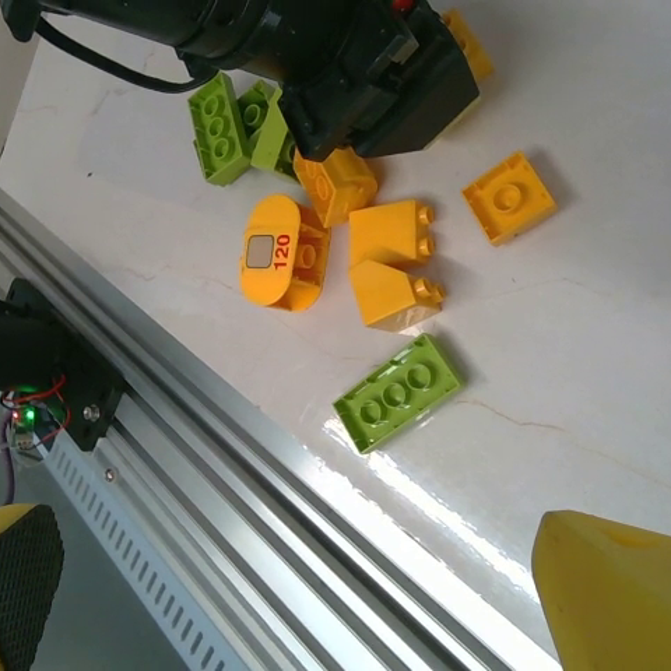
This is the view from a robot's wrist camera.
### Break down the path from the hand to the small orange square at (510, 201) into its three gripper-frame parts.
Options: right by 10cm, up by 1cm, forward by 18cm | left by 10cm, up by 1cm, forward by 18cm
right by 10cm, up by 1cm, forward by 18cm

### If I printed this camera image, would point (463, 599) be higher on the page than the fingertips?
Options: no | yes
no

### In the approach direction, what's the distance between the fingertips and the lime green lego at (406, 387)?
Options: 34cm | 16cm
16cm

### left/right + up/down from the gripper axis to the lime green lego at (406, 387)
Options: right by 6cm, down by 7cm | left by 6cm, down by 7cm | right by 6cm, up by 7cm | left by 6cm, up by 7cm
right by 6cm, down by 7cm

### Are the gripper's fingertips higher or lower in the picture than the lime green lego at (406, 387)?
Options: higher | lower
lower

